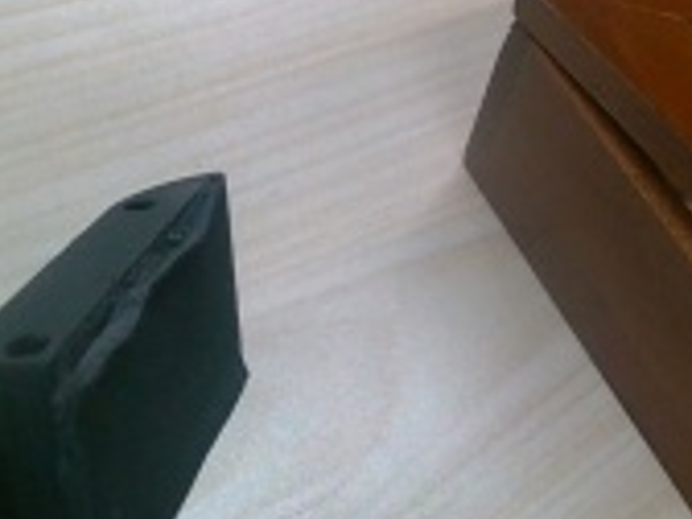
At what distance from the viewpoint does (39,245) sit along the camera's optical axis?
199 mm

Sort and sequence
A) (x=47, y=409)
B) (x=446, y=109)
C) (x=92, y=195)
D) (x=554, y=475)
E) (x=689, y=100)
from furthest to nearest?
1. (x=446, y=109)
2. (x=92, y=195)
3. (x=554, y=475)
4. (x=689, y=100)
5. (x=47, y=409)

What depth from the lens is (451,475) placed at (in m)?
0.184

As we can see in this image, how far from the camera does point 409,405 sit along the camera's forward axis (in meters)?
0.190

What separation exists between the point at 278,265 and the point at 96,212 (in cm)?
4.1

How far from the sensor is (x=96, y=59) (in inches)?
8.80

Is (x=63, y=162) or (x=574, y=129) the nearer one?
(x=574, y=129)

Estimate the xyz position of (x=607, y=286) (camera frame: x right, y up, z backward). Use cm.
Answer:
(5.5, -0.6, -18.2)

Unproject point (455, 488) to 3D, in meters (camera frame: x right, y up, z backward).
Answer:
(0.022, -0.045, -0.183)

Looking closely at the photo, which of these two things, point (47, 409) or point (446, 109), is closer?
point (47, 409)

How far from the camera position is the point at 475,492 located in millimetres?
182

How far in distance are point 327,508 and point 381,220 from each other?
6.5 centimetres

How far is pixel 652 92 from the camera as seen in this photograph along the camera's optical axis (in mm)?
156

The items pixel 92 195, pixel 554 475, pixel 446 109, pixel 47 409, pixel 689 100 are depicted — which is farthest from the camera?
pixel 446 109

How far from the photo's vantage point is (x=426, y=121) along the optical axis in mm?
225

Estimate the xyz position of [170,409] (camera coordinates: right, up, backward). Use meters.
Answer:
(-0.015, -0.013, -0.086)

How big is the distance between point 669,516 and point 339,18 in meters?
0.147

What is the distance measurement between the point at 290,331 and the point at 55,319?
4.78 inches

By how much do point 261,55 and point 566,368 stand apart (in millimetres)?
109

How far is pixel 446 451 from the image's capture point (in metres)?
0.186

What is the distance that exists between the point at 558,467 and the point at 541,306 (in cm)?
3.7

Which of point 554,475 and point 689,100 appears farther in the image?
point 554,475

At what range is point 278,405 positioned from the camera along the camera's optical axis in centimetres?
18.8
